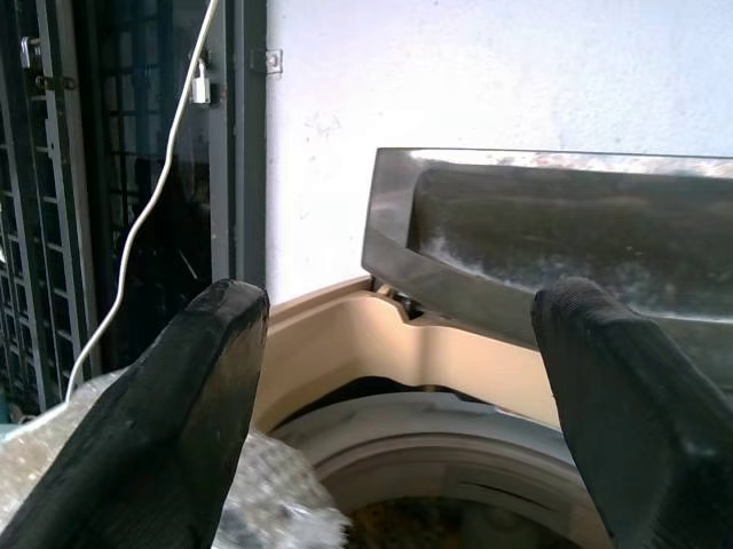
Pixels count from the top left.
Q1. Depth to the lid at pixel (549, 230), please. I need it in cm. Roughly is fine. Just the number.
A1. 42

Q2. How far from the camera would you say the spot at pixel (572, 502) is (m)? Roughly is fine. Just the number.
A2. 0.43

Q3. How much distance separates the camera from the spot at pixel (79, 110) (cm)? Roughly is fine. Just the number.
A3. 126

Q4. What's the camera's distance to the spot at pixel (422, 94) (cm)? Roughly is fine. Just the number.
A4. 66

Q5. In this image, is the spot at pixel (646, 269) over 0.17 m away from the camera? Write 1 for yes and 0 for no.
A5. 1

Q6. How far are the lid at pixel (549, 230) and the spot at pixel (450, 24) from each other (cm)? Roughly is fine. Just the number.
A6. 36

